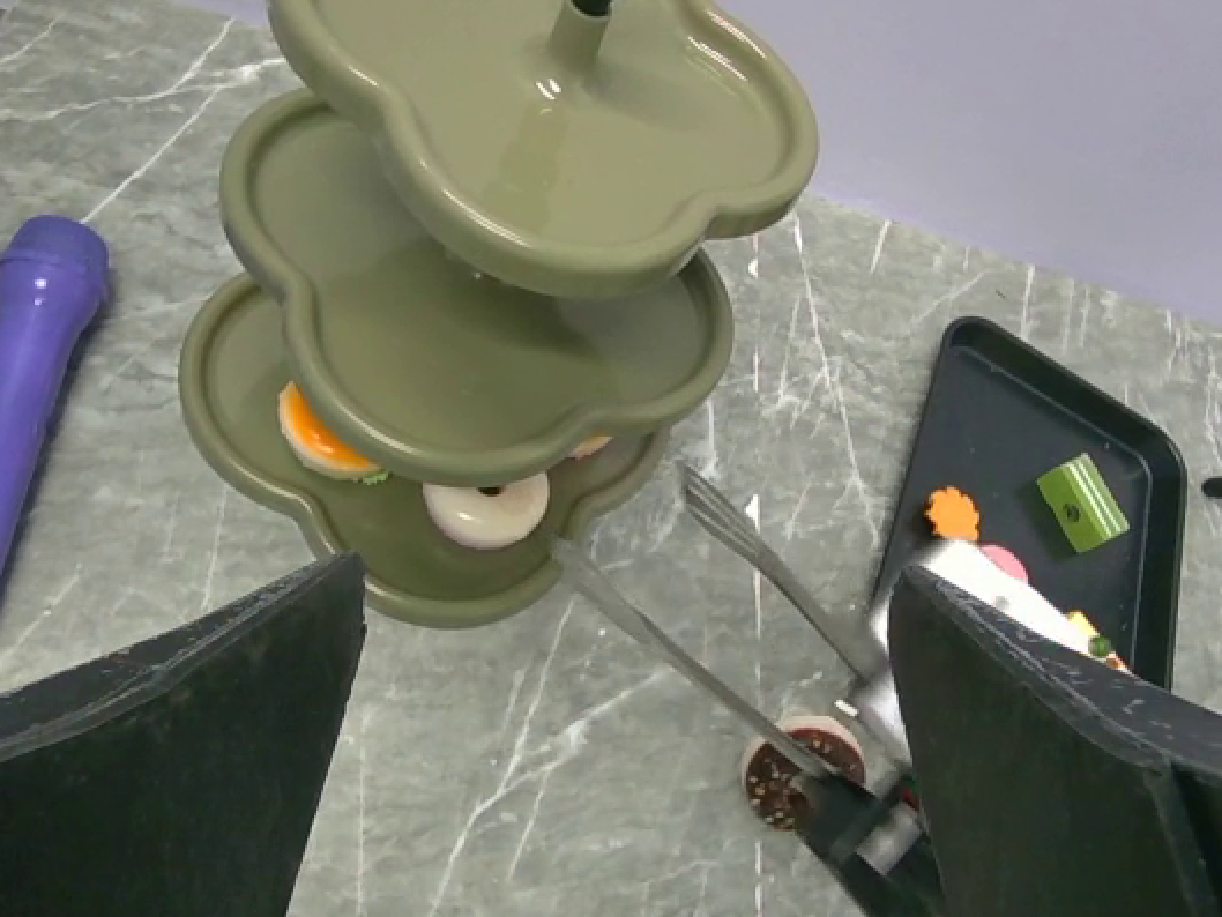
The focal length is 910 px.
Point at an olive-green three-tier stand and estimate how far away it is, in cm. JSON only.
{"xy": [470, 222], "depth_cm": 27.8}
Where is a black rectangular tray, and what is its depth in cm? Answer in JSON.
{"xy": [1010, 414], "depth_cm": 71.9}
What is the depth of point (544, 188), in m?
0.305
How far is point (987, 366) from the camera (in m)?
0.729
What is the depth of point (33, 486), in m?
0.449
